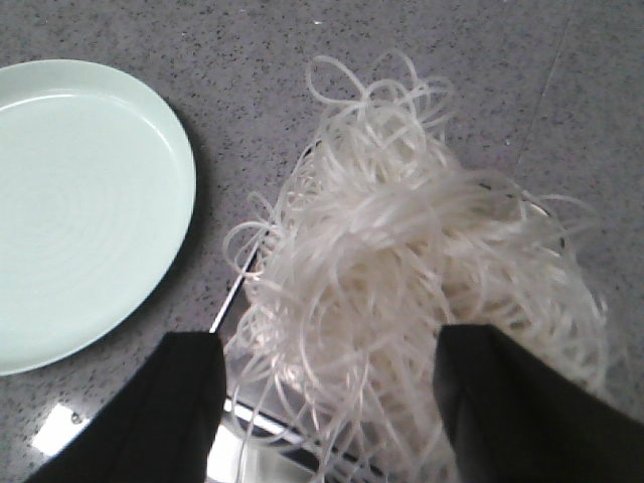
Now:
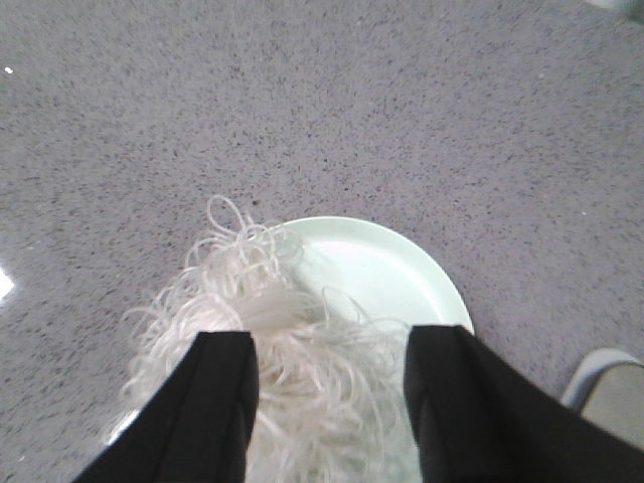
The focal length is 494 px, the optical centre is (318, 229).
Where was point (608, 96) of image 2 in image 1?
out of view
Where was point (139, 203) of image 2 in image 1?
out of view
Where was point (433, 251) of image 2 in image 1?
[158, 84]
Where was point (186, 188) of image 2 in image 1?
out of view
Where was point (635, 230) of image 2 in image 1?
[364, 30]
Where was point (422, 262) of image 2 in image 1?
[133, 90]
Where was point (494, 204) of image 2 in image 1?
[222, 28]
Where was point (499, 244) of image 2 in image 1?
[229, 65]
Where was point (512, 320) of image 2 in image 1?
[244, 136]
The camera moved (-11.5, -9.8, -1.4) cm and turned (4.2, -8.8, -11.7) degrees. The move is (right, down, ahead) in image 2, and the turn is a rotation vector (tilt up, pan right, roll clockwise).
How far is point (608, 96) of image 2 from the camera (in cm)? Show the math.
Same point in image 1: out of view, so can't triangulate
Depth ≈ 40.6 cm
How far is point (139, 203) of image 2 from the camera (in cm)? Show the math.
Same point in image 1: out of view, so can't triangulate
Depth ≈ 38.3 cm
